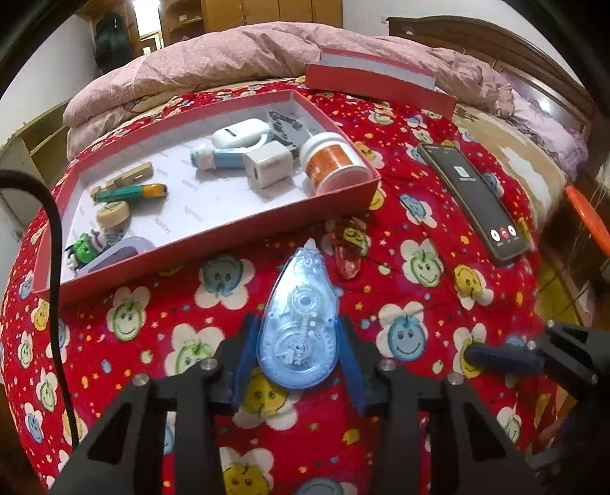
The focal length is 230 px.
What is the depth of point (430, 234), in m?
0.154
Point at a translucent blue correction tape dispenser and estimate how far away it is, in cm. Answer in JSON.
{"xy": [299, 318], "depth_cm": 11.4}
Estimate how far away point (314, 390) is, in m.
0.109
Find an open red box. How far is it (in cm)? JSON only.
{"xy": [231, 226], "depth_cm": 12.3}
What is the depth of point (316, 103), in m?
0.287
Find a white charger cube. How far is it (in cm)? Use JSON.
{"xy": [267, 168], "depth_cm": 16.0}
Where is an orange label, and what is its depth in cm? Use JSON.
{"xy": [333, 162], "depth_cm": 13.6}
